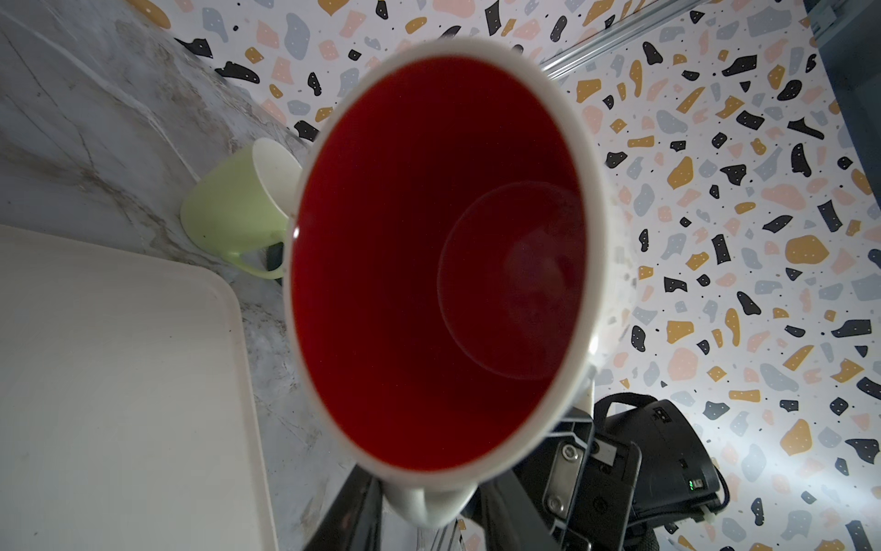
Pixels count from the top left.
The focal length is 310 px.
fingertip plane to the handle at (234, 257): 0.227 metres
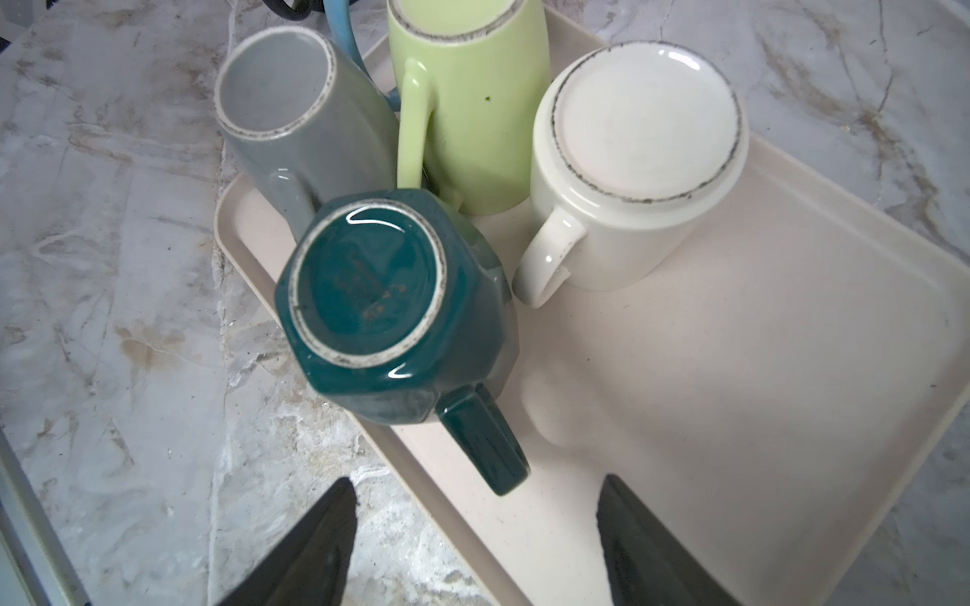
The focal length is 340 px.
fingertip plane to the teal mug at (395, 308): 0.020 metres
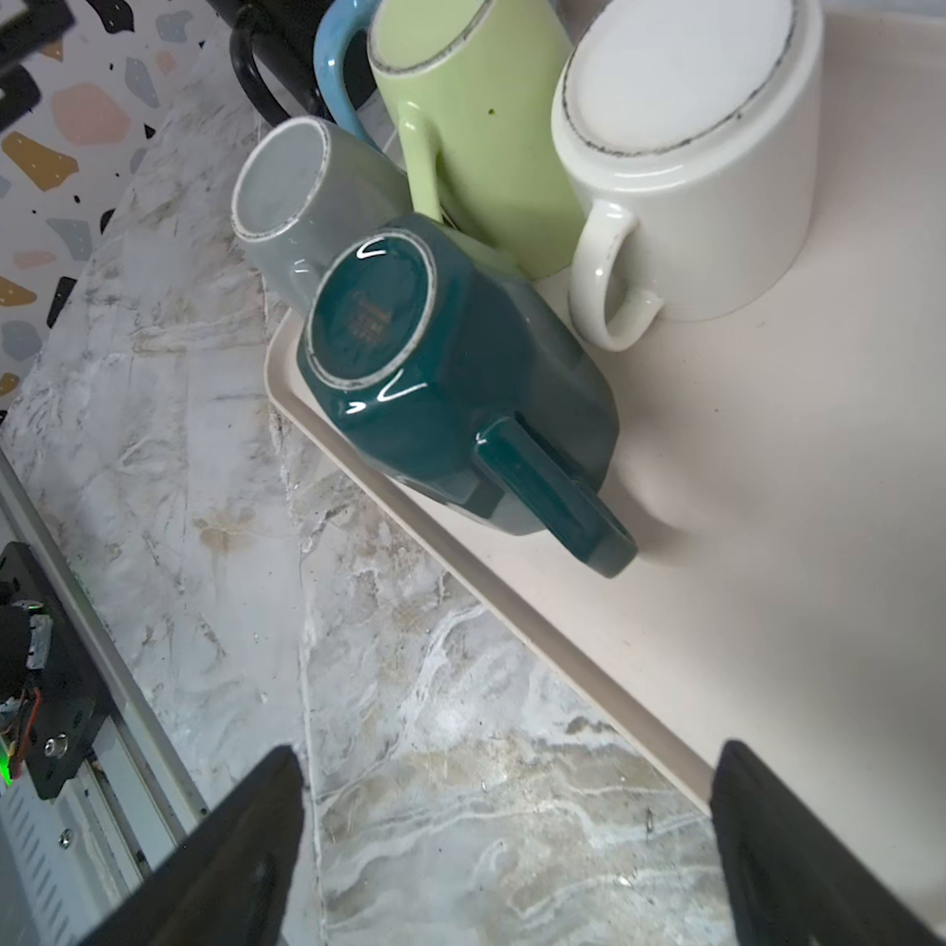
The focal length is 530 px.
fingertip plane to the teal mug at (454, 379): 0.074 metres
